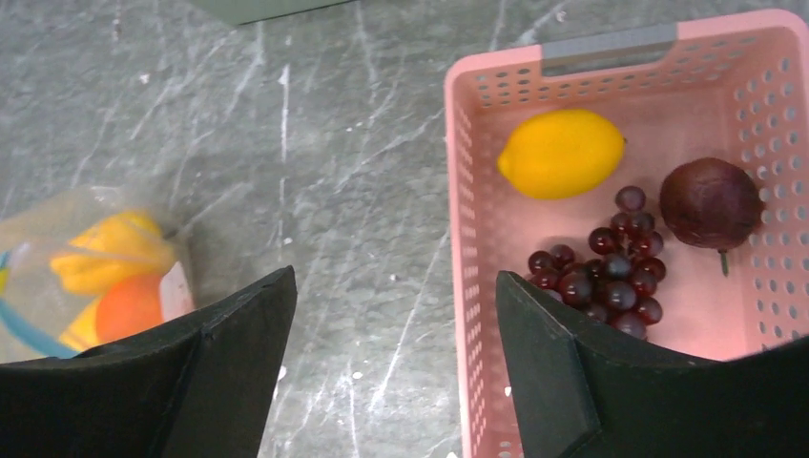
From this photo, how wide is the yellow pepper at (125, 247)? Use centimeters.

~5.4 cm

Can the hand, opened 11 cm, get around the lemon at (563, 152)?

yes

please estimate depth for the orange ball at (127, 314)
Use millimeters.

~334 mm

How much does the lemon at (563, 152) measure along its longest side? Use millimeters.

~88 mm

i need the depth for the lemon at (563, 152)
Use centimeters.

~28.1 cm

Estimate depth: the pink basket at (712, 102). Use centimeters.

~31.4 cm

